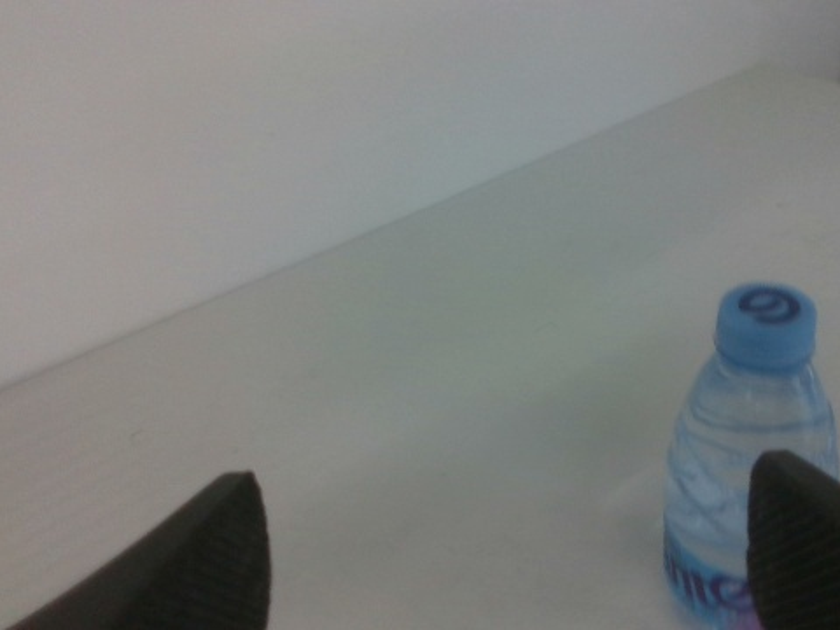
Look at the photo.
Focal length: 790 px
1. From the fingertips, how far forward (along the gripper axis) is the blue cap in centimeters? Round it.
14
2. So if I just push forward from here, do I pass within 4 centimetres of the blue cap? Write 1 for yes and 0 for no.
0
